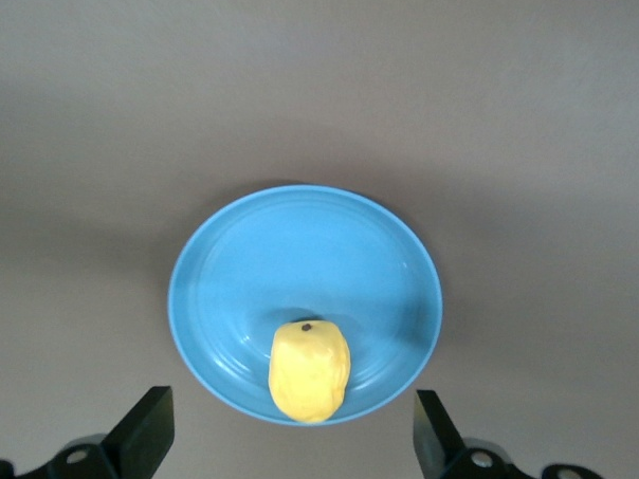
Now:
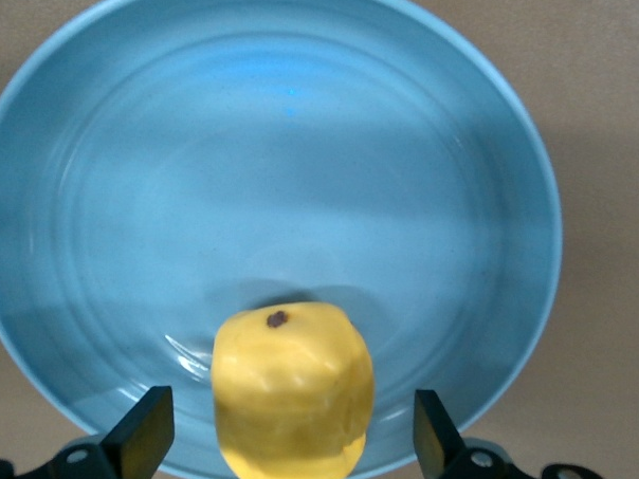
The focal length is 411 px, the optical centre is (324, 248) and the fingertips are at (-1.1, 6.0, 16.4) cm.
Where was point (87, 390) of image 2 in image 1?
[201, 361]
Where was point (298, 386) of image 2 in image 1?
[315, 360]
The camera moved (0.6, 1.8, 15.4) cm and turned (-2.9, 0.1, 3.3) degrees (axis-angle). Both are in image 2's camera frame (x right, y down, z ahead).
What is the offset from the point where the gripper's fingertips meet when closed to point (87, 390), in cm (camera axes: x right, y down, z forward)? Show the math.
Same point in image 1: (201, 361)
Lens distortion: small
With the camera's turn undone = (201, 361) rotated by (2.9, -0.1, -3.3) degrees = (208, 346)
Shift in x = 208 − 87 = 121 px
Pixels from centre = 208 − 324 = -116 px
Depth = (focal length × move right − pixels from centre × move ahead) ÷ shift = (411 × 0.6 − (-116) × 15.4) ÷ 121 = (246.6 − (-1786.4)) ÷ 121 = 2033 ÷ 121 = 16.8 cm
Right of the camera ≈ -9.8 cm
Down from the camera ≈ 6.0 cm
Offset = (right, down, depth) − fingertips = (-9.8, 6.0, 16.8) − (-1.1, 6.0, 16.4) = (-8.7, 0.0, 0.4) cm
Between the fingers? no
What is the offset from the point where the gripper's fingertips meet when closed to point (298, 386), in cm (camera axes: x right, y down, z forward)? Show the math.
Same point in image 1: (315, 360)
Lens distortion: small
With the camera's turn undone = (315, 360) rotated by (2.9, -0.1, -3.3) degrees = (320, 338)
Shift in y = 338 − 386 = -48 px
Pixels from centre = 338 − 248 = 90 px
Depth = (focal length × move down − pixels from centre × move ahead) ÷ shift = (411 × 1.8 − 90 × 15.4) ÷ (-48) = (739.8 − 1386) ÷ (-48) = -646.2 ÷ (-48) = 13.5 cm
Right of the camera = (x − centre x) × depth ÷ focal length = (298 − 324) × 13.5 ÷ 411 = -0.9 cm
Down from the camera = (y − centre y) × depth ÷ focal length = (386 − 248) × 13.5 ÷ 411 = 4.5 cm
Offset = (right, down, depth) − fingertips = (-0.9, 4.5, 13.5) − (-1.1, 6.0, 16.4) = (0.2, -1.5, -2.9) cm
Between the fingers? maybe
